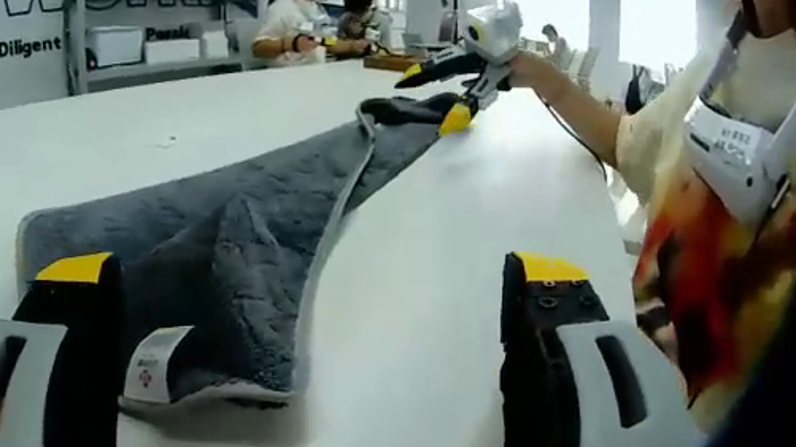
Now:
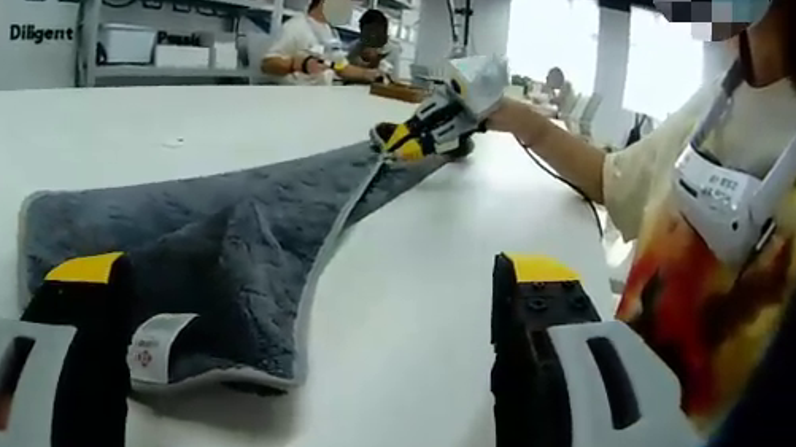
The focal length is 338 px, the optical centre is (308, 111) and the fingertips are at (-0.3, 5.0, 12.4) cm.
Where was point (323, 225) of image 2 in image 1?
[320, 215]
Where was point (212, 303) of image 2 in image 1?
[206, 312]
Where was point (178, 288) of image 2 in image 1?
[173, 298]
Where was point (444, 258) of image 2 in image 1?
[453, 236]
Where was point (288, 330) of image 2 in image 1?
[287, 334]
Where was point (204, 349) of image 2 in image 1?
[201, 363]
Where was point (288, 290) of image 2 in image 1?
[287, 290]
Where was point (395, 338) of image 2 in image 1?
[404, 331]
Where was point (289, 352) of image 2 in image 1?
[288, 359]
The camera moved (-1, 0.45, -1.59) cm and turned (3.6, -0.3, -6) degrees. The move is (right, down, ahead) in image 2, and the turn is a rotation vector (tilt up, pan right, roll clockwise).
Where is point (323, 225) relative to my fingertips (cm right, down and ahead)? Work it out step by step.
In image 1: (320, 215)
Lens distortion: too large to triangulate
Estimated depth ≈ 28.5 cm
Right of the camera ≈ 1.3 cm
Down from the camera ≈ 10.0 cm
From the fingertips = (right, down, depth) − fingertips = (1.3, 10.0, 28.5) − (-0.3, 5.0, 12.4) = (1.6, 5.0, 16.1) cm
Between the fingers? no
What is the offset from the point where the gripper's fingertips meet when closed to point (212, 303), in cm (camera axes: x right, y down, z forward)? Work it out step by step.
In image 1: (206, 312)
Lens distortion: too large to triangulate
Estimated depth ≈ 16.7 cm
Right of the camera ≈ -5.6 cm
Down from the camera ≈ 11.1 cm
From the fingertips = (right, down, depth) − fingertips = (-5.6, 11.1, 16.7) − (-0.3, 5.0, 12.4) = (-5.3, 6.1, 4.3) cm
Between the fingers? no
